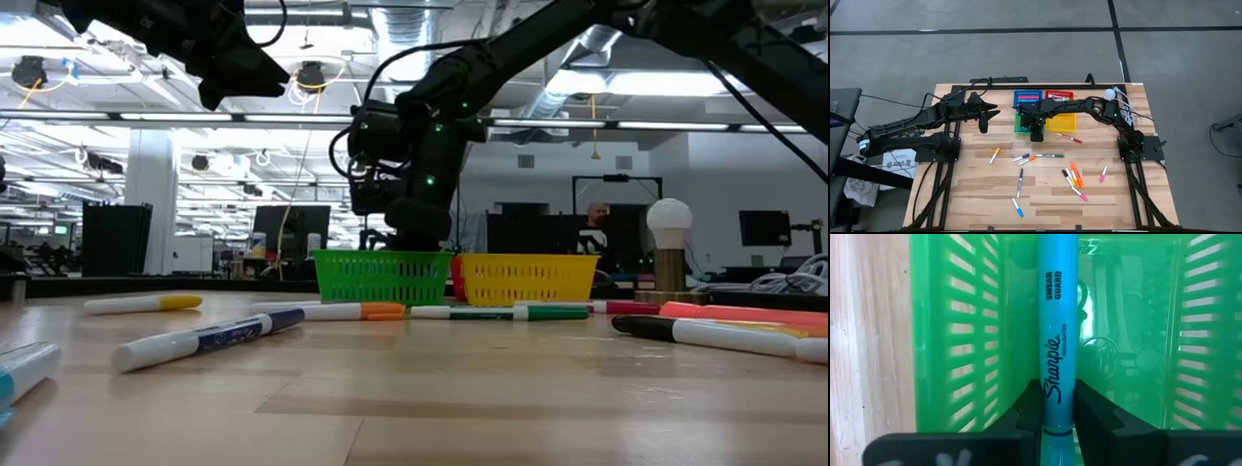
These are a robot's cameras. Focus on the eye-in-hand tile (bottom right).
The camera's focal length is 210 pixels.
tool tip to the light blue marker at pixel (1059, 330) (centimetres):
3.6
